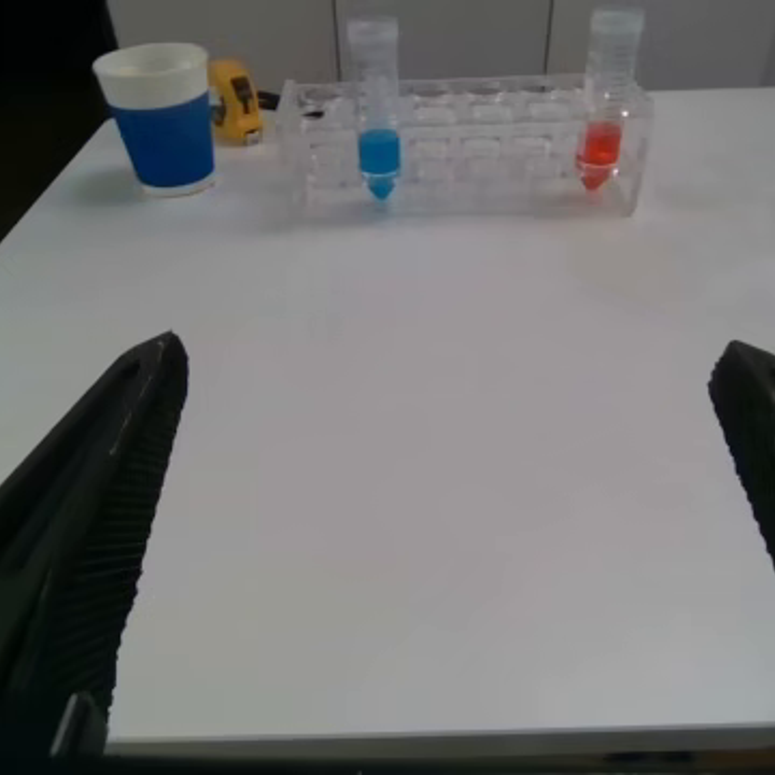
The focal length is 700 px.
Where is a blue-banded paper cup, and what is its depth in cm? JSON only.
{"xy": [153, 82], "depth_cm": 46.1}
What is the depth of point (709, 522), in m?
0.271
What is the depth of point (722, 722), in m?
0.212
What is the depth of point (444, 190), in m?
0.470
